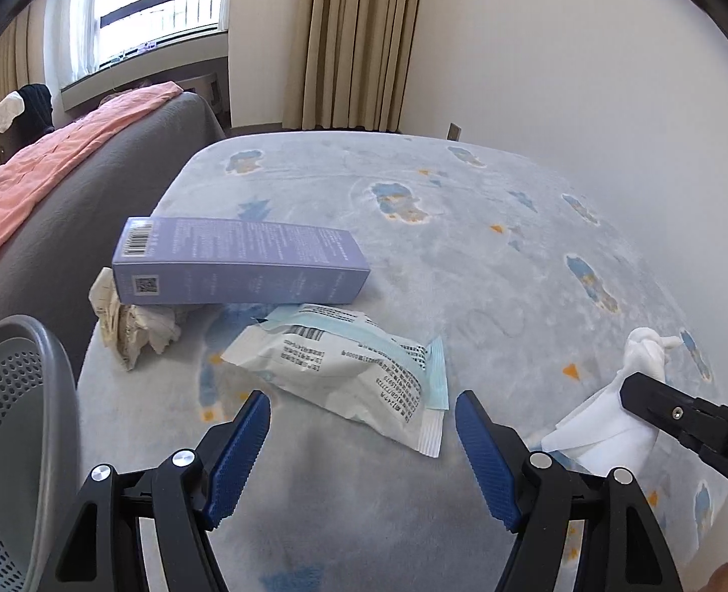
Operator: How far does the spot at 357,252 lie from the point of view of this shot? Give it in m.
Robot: 0.200 m
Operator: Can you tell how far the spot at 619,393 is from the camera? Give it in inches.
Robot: 4.2 in
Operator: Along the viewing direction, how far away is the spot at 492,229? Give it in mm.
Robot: 304 mm
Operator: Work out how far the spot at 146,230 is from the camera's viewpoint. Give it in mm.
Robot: 139 mm
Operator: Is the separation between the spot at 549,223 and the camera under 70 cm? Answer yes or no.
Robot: Yes
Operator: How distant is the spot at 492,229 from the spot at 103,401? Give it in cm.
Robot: 37.0 cm
